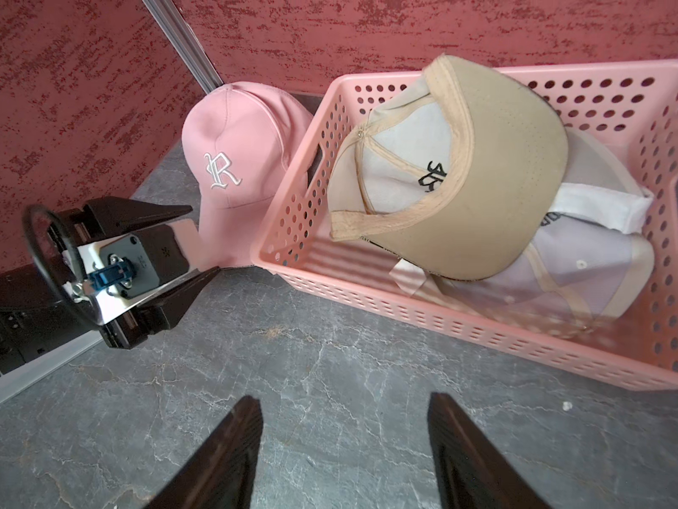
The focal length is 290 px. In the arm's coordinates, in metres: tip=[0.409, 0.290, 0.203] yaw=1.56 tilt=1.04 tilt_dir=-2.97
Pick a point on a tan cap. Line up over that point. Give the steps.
Tan cap: at (465, 228)
Where the gripper would land: (403, 428)
Offset right in the picture: about 0.079 m
Offset up in the picture: about 0.154 m
Picture right, in the arm's axes = (cos(yaw), sin(yaw)) = (cos(1.56), sin(1.56)) = (0.011, 1.000)
Picture up, in the arm's axes = (-sin(yaw), cos(yaw)) = (-1.000, 0.011)
Move = offset right * picture right + offset up * picture up = 0.079 * (0.011, 1.000) + 0.154 * (-1.000, 0.011) = (-0.153, 0.081) m
New position = tip + move = (0.409, 0.290) + (-0.153, 0.081) = (0.256, 0.371) m
Distance to move = sqrt((-0.153)^2 + 0.081^2) = 0.173 m
Lined up before moving (within 0.02 m)? 0.173 >= 0.02, so no
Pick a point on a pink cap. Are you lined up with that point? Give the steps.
Pink cap: at (248, 122)
Where the gripper would land: (403, 428)
Offset right in the picture: about -0.147 m
Offset up in the picture: about 0.299 m
Picture right, in the arm's axes = (cos(yaw), sin(yaw)) = (cos(1.56), sin(1.56)) = (0.011, 1.000)
Picture up, in the arm's axes = (-sin(yaw), cos(yaw)) = (-1.000, 0.011)
Move = offset right * picture right + offset up * picture up = -0.147 * (0.011, 1.000) + 0.299 * (-1.000, 0.011) = (-0.301, -0.144) m
New position = tip + move = (0.409, 0.290) + (-0.301, -0.144) = (0.108, 0.146) m
Distance to move = sqrt((-0.301)^2 + (-0.144)^2) = 0.334 m
Lined up (within 0.02 m)? 0.334 >= 0.02, so no
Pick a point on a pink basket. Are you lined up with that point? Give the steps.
Pink basket: at (677, 343)
Where the gripper would land: (403, 428)
Offset right in the picture: about 0.196 m
Offset up in the picture: about 0.047 m
Picture right, in the arm's axes = (cos(yaw), sin(yaw)) = (cos(1.56), sin(1.56)) = (0.011, 1.000)
Picture up, in the arm's axes = (-sin(yaw), cos(yaw)) = (-1.000, 0.011)
Move = offset right * picture right + offset up * picture up = 0.196 * (0.011, 1.000) + 0.047 * (-1.000, 0.011) = (-0.045, 0.197) m
New position = tip + move = (0.409, 0.290) + (-0.045, 0.197) = (0.364, 0.487) m
Distance to move = sqrt((-0.045)^2 + 0.197^2) = 0.202 m
Lined up (within 0.02 m)? 0.202 >= 0.02, so no
